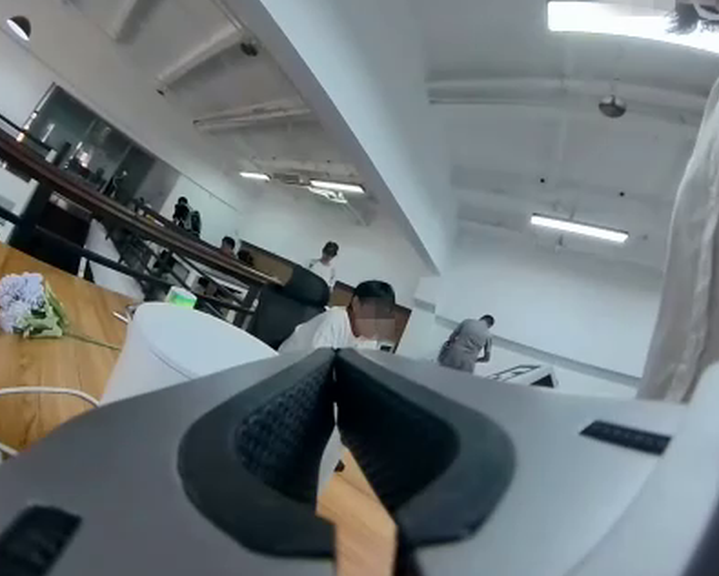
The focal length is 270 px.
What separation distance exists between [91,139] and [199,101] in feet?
7.255

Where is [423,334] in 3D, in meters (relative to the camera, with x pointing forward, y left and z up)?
(4.445, -1.001, -0.746)

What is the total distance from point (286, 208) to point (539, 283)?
193.89 inches

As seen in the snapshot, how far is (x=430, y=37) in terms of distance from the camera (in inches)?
71.33

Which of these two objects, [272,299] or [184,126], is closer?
[272,299]

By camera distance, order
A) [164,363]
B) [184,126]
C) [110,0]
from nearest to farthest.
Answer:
[164,363], [110,0], [184,126]

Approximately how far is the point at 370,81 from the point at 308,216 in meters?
4.017

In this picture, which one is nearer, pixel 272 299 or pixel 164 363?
pixel 164 363

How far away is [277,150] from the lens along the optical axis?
15.806ft

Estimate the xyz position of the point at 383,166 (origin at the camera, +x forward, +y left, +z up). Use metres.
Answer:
(2.137, -0.216, 0.996)

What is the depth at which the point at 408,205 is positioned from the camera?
2.754 metres

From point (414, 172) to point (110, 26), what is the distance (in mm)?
5604

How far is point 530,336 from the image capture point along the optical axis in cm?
389.8

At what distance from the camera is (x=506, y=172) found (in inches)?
125.03

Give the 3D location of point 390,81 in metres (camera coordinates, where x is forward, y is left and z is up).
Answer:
(1.874, -0.308, 1.695)

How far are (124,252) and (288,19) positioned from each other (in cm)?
373.1

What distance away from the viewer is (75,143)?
2868 millimetres

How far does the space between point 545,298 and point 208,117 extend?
271.56 inches

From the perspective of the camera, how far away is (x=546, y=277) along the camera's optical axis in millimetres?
3971

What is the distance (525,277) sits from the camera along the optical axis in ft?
13.451

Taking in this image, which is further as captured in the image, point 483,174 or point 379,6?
point 483,174

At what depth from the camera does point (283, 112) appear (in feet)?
11.352

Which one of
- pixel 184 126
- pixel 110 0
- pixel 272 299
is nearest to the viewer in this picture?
pixel 272 299
